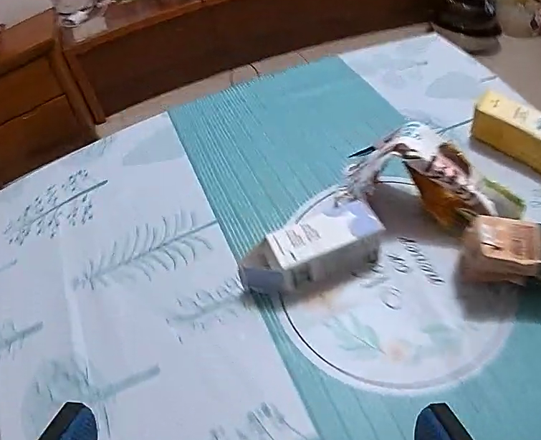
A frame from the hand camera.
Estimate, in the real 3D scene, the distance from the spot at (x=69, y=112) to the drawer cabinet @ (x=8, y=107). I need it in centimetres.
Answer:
22.1 cm
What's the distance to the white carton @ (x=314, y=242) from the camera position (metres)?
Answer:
0.313 m
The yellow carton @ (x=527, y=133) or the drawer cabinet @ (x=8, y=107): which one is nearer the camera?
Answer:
The yellow carton
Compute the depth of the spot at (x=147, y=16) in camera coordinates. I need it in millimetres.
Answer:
1396 mm
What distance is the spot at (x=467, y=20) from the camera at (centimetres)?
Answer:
160.4 cm
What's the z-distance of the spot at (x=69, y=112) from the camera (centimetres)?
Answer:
139.0 cm
